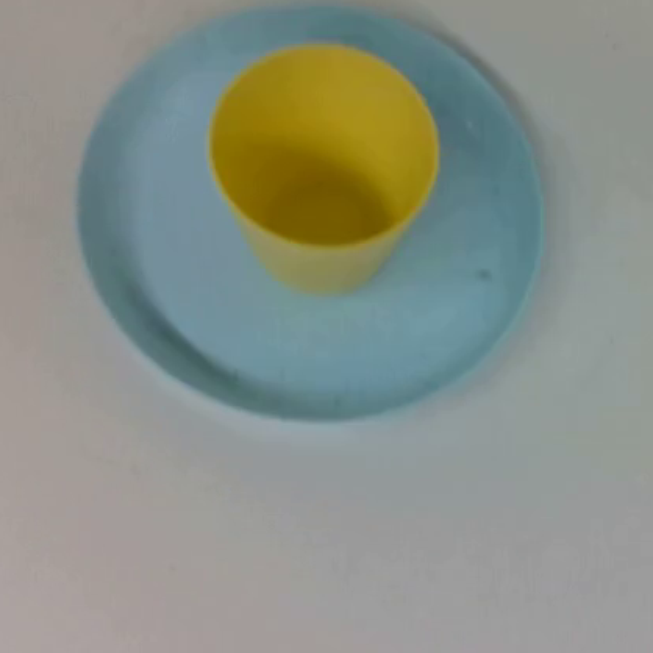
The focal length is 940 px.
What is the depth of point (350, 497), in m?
0.395
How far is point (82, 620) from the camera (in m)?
0.365
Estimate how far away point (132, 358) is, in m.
0.397
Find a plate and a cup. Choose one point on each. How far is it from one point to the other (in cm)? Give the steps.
Plate: pixel (272, 350), depth ≈ 40.7 cm
Cup: pixel (325, 152), depth ≈ 40.7 cm
Offset across the image ≈ 8.9 cm
Depth offset = 40.7 - 40.7 = 0.0 cm
Distance = sqrt(offset across the image^2 + depth offset^2) = sqrt(8.9^2 + 0.0^2) = 8.9 cm
